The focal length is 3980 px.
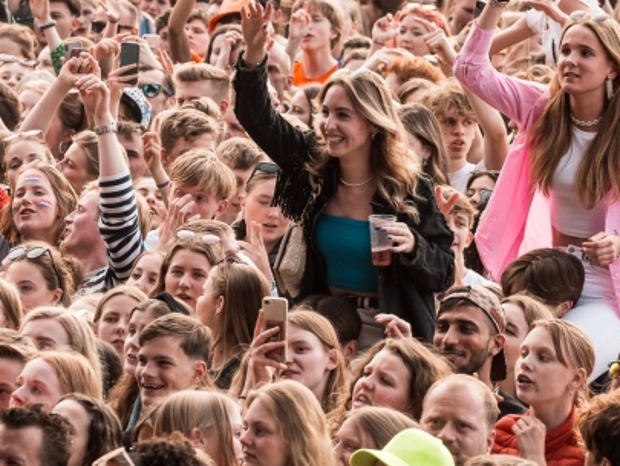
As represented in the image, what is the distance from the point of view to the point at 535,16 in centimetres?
1965

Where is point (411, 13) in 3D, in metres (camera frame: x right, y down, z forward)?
(0.56, -1.23, 22.23)

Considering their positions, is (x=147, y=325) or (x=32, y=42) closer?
(x=147, y=325)

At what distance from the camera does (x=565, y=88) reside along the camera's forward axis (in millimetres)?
15061

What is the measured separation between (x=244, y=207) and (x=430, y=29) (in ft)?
18.6

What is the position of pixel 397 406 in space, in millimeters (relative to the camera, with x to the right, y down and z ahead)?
(282, 562, 12866)

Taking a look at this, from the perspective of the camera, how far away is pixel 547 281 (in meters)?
14.8

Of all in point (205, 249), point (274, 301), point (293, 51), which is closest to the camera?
point (274, 301)

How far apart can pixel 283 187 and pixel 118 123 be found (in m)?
4.36

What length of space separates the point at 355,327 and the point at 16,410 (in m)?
3.29

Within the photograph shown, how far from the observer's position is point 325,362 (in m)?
13.5

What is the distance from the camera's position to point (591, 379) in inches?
561

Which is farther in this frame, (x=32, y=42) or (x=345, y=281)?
(x=32, y=42)

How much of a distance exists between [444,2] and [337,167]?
1268 centimetres

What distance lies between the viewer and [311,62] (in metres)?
22.7

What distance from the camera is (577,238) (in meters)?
15.2

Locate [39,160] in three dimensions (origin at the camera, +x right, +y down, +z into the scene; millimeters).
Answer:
(-1205, -323, 17699)

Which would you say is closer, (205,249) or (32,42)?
(205,249)

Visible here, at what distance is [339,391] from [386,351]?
69 centimetres

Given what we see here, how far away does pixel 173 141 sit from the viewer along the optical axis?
1896 cm

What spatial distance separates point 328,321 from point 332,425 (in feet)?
2.30

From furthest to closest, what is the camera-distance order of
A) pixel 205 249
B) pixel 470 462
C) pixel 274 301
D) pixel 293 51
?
pixel 293 51
pixel 205 249
pixel 274 301
pixel 470 462

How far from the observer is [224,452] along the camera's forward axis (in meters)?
12.2
